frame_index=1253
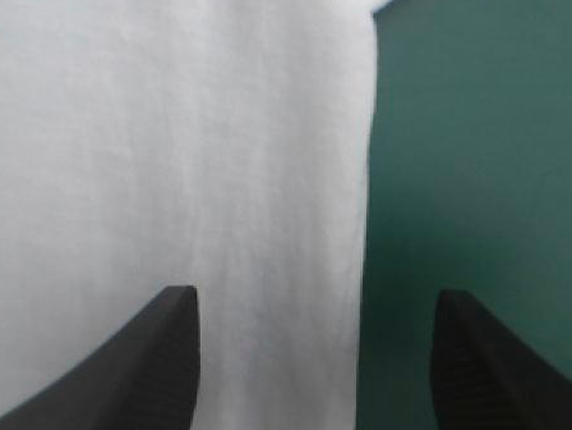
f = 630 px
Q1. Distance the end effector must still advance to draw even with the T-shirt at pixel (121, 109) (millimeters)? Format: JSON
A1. {"estimate_mm": 31}

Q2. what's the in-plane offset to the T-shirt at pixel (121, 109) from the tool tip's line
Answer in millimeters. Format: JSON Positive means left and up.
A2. {"left_mm": 43, "up_mm": 36}

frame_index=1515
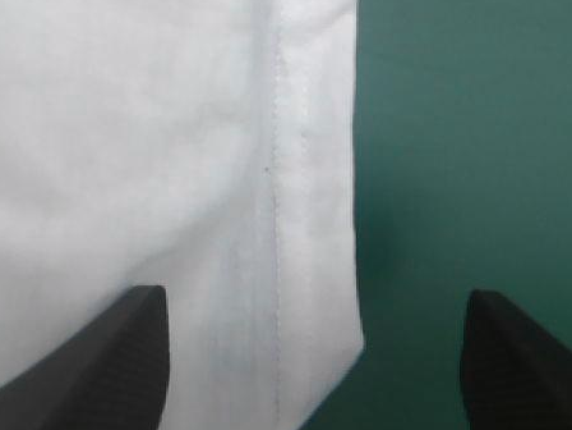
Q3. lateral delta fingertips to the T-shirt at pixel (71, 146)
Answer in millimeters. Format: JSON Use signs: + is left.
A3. {"left_mm": 46}

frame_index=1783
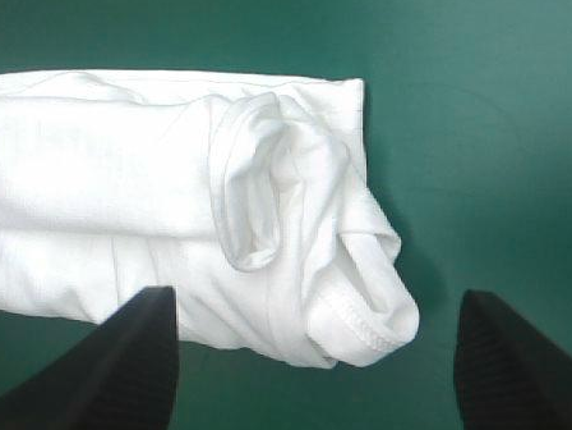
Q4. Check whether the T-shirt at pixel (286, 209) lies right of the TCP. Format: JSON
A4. {"estimate": false}

